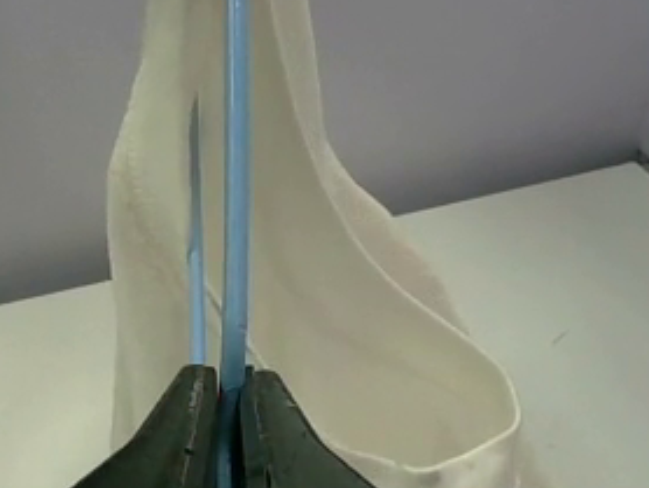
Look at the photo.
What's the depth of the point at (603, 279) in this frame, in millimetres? roughly 772 millimetres
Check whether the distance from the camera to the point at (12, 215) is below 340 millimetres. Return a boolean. false
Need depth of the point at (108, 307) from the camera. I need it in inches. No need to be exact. roughly 30 inches
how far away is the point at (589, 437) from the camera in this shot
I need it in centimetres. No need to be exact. roughly 63 centimetres
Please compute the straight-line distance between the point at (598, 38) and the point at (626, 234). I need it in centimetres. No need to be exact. roughly 18 centimetres
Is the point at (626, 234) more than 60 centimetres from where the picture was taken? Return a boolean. true
